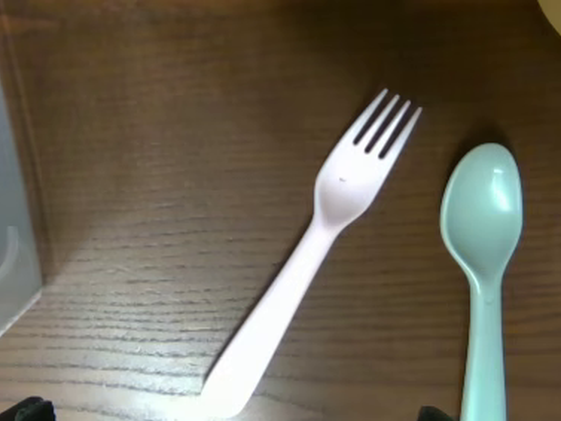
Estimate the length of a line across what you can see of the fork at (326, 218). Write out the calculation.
Actual span ~ 16.6 cm
Edges: (212, 415), (397, 97)
Span in pixels = sqrt((397 - 212)**2 + (415 - 97)**2) = 368 px
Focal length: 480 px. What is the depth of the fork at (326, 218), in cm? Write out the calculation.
Distance from the camera = focal length * actual span / span in pixels = 480 * 16.6 / 368 = 21.7 cm
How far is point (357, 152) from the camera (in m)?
0.199
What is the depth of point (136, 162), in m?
0.208
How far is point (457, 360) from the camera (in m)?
0.223
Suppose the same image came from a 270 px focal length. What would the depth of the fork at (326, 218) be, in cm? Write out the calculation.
Distance from the camera = focal length * actual span / span in pixels = 270 * 16.6 / 368 = 12.2 cm
